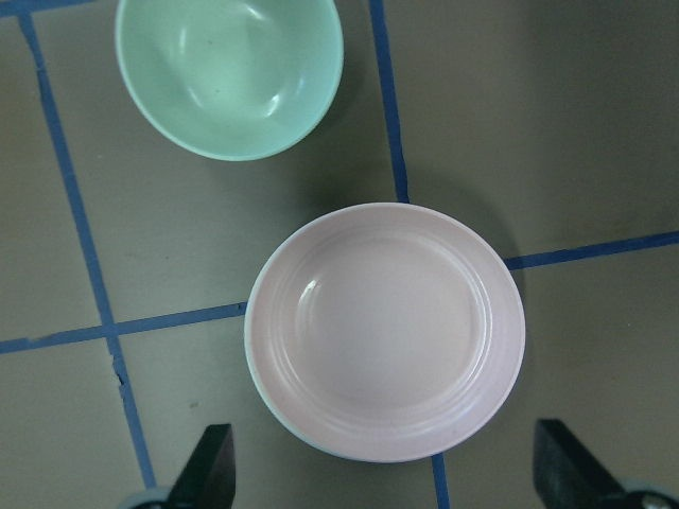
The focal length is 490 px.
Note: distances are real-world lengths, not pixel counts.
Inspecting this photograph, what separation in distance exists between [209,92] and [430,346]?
9.98 inches

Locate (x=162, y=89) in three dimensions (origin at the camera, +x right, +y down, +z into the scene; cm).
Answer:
(-11.8, -11.0, 32.5)

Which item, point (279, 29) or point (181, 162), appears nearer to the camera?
point (279, 29)

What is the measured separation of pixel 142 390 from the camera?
0.398 metres

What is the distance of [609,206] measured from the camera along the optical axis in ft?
1.248

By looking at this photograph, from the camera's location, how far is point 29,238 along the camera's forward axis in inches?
14.69

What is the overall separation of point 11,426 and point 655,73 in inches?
22.56

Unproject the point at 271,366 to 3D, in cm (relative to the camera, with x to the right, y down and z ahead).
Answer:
(-5.5, 8.4, 37.7)

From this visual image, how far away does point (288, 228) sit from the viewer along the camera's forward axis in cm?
37.7

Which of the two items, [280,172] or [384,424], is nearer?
[280,172]

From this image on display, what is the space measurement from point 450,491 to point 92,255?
0.353m

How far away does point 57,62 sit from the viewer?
0.351 m

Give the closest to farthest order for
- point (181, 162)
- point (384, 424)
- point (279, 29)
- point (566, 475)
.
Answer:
point (566, 475)
point (279, 29)
point (181, 162)
point (384, 424)

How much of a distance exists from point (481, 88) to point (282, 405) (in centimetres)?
28.1

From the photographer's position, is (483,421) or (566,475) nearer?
(566,475)

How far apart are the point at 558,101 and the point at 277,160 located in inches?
8.40

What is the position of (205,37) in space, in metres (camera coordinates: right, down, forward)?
(-0.096, -0.153, 0.344)

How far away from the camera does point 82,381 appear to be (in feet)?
1.295

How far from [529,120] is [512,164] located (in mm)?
34

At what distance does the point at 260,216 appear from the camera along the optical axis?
14.76 inches

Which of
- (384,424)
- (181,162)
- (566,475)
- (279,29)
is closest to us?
(566,475)

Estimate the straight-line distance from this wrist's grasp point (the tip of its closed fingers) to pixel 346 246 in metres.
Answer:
0.219

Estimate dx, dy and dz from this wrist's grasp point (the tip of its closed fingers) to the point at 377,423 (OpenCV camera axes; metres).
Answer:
(0.016, 0.078, 0.237)

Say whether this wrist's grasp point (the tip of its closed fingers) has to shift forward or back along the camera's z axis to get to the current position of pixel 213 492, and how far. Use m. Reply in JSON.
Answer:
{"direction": "back", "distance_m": 0.036}

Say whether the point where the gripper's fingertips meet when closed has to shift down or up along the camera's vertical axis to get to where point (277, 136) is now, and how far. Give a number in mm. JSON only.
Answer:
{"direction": "up", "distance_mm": 138}

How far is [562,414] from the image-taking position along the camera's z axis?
41.3 cm

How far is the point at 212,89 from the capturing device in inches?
13.82
